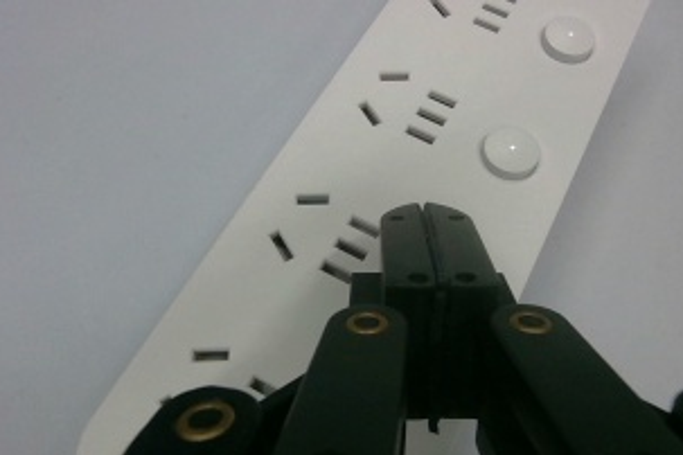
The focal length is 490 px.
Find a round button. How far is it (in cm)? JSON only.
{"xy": [569, 39], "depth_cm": 14.1}
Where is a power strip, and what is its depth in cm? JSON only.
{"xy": [451, 118], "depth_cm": 13.3}
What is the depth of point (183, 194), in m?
0.154
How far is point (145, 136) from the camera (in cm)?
16.2
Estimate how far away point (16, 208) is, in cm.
15.1
